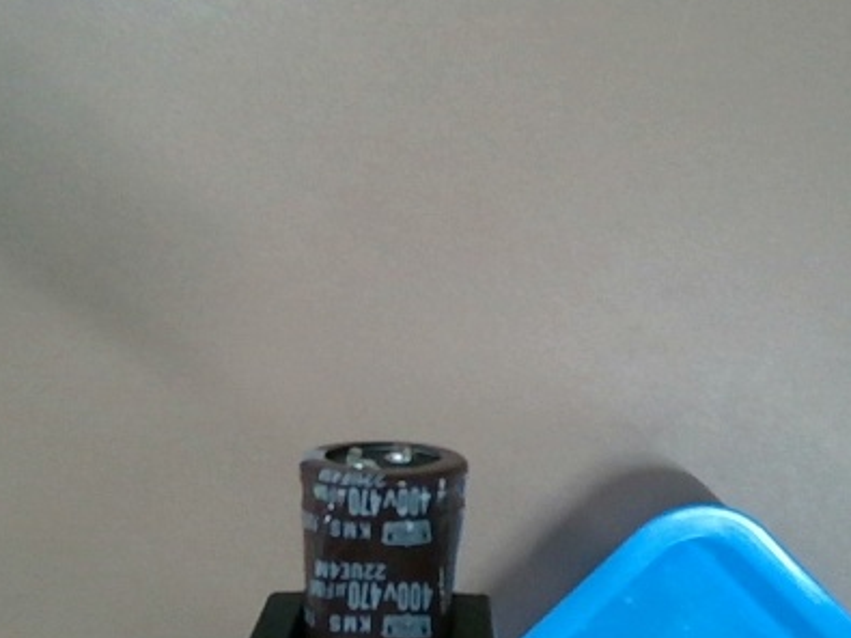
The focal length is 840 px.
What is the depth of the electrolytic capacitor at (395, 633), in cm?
14.8
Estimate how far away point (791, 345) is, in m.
0.35
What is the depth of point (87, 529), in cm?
34.6
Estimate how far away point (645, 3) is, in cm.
31.8
